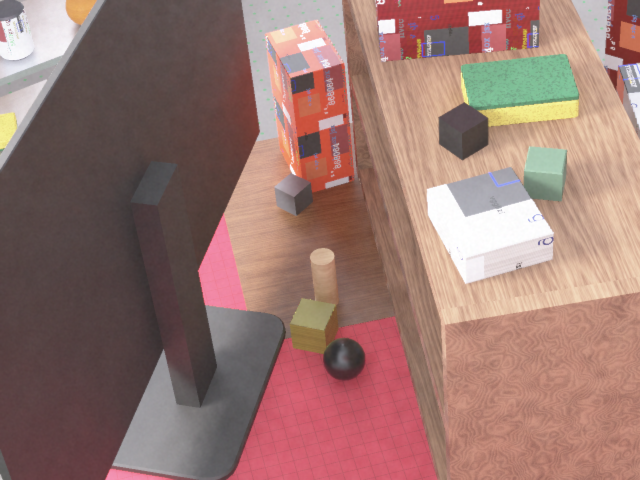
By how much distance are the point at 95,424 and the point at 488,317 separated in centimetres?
35.8

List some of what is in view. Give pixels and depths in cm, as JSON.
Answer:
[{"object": "ball", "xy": [344, 359], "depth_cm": 145.2}]

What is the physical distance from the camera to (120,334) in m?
1.298

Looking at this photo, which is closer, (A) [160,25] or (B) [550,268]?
(B) [550,268]

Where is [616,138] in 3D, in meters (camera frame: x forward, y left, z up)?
(1.281, -0.256, 0.088)

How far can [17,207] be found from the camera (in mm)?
1069

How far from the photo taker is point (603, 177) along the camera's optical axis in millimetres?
1246

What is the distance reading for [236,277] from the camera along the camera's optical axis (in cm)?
160.1

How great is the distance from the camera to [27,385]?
3.681 feet

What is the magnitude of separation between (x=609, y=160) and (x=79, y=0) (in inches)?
82.23

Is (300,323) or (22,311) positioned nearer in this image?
(22,311)

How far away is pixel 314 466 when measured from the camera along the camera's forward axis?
4.617ft

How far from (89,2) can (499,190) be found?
6.927ft

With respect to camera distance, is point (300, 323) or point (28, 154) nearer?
point (28, 154)

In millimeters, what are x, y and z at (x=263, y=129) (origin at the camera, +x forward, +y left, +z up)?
(3280, 125, 244)

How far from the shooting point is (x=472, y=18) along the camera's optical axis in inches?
53.41

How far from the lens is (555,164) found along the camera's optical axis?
1.215 m

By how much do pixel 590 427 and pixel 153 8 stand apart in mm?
518
